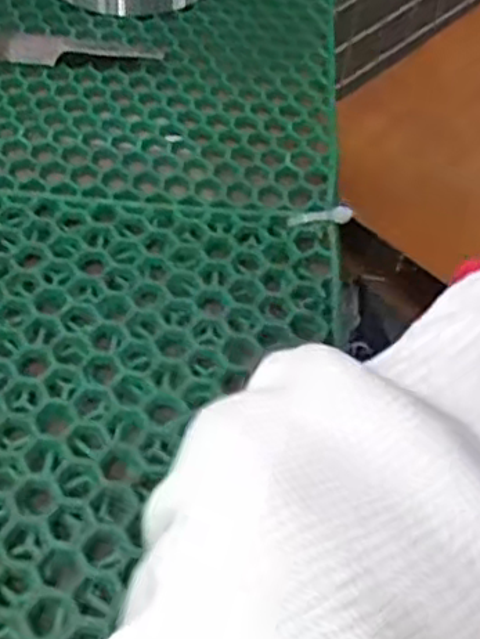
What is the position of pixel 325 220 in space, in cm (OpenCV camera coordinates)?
(3.1, -3.6, 29.7)

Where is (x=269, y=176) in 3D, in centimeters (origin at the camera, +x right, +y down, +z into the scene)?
(1.1, -5.5, 31.6)

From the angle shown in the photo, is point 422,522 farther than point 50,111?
No

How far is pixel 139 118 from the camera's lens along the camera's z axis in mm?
333

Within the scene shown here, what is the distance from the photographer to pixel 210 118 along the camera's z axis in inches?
13.25

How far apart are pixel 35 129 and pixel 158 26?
0.293 feet

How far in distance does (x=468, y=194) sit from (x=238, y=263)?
25.87 inches

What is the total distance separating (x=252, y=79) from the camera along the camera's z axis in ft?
1.168

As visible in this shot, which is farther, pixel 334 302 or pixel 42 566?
pixel 334 302

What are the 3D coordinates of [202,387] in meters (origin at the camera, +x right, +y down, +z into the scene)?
(-0.011, 0.020, 0.254)

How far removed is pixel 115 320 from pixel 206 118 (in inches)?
4.44

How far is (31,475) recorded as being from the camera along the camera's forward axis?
0.232 m

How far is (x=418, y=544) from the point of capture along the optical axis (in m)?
0.133

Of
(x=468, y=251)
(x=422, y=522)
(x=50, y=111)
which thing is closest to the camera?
(x=422, y=522)

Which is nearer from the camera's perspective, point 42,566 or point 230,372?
point 42,566

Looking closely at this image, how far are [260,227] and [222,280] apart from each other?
2.8 centimetres

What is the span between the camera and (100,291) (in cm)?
27.3

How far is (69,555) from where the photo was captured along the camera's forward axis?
22.2cm

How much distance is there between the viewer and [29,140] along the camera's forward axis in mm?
315

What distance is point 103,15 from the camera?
1.226 ft

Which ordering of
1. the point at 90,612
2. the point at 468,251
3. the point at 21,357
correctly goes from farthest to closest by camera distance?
the point at 468,251
the point at 21,357
the point at 90,612

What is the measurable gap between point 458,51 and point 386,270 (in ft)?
1.072

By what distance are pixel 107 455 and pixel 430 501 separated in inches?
4.84
